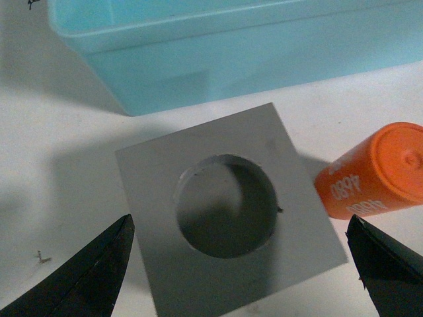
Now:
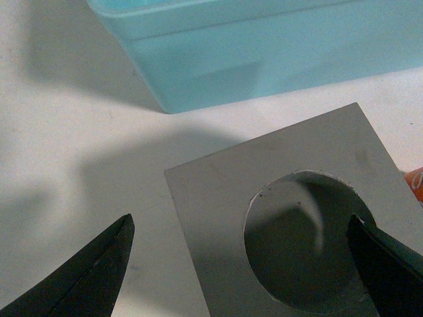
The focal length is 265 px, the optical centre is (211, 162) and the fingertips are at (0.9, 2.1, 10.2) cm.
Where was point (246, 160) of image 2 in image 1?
[180, 144]
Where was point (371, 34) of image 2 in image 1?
[302, 47]
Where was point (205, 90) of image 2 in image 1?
[161, 95]
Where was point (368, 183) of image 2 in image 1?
[273, 164]
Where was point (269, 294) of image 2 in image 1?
[189, 245]
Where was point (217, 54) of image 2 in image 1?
[167, 65]
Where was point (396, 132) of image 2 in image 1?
[325, 129]
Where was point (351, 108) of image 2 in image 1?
[266, 107]
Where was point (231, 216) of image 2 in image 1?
[167, 188]
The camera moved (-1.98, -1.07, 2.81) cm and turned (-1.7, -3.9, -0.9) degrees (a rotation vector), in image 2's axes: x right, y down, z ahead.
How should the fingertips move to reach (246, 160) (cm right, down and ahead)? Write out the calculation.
Match in image 1: (180, 144)
Lens distortion: small
Corrected for the turn = (180, 144) rotated by (1.7, 3.9, 0.9) degrees = (198, 136)
Shift in x = 198 - 246 = -48 px
Pixels from centre = 198 - 211 = -13 px
Depth = (focal length × move right - pixels from centre × move ahead) / shift = (265 × (-1.98) - (-13) × 2.81) / (-48) = (-524.7 - (-36.53)) / (-48) = -488.17 / (-48) = 10.2 cm
Right of the camera = (x - centre x) × depth / focal length = (246 - 211) × 10.2 / 265 = 1.3 cm
Down from the camera = (y - centre y) × depth / focal length = (160 - 162) × 10.2 / 265 = -0.1 cm
From the fingertips = (right, down, depth) - fingertips = (1.3, -0.1, 10.2) - (0.9, 2.1, 10.2) = (0.4, -2.2, 0.0) cm
Between the fingers? no
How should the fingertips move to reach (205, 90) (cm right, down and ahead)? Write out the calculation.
Match in image 1: (161, 95)
Lens distortion: small
Corrected for the turn = (161, 95) rotated by (1.7, 3.9, 0.9) degrees = (180, 87)
Shift in x = 180 - 205 = -25 px
Pixels from centre = 180 - 211 = -31 px
Depth = (focal length × move right - pixels from centre × move ahead) / shift = (265 × (-1.98) - (-31) × 2.81) / (-25) = (-524.7 - (-87.11)) / (-25) = -437.59 / (-25) = 17.5 cm
Right of the camera = (x - centre x) × depth / focal length = (205 - 211) × 17.5 / 265 = -0.4 cm
Down from the camera = (y - centre y) × depth / focal length = (90 - 162) × 17.5 / 265 = -4.8 cm
From the fingertips = (right, down, depth) - fingertips = (-0.4, -4.8, 17.5) - (0.9, 2.1, 10.2) = (-1.3, -6.9, 7.3) cm
Between the fingers? no
